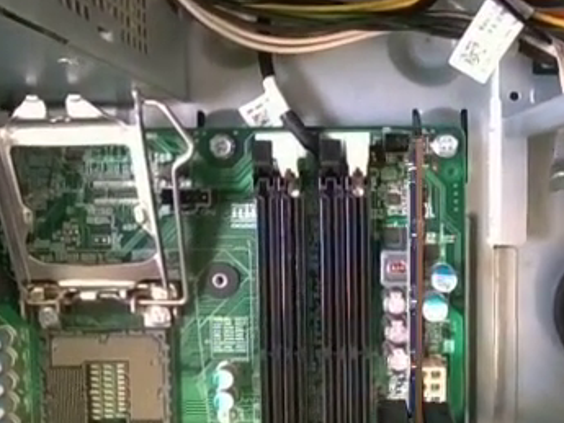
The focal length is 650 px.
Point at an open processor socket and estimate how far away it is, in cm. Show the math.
Position in the image: (108, 386)
Edge pixels: (46, 394), (169, 394)
Size in the image = 169 − 46 = 123 px
True size ≈ 4.0 cm
Depth = focal length × true size ÷ size in the image = 650 × 4.0 ÷ 123 = 21.1 cm
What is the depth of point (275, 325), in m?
0.206
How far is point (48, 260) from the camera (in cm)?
20.7
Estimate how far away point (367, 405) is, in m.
0.209
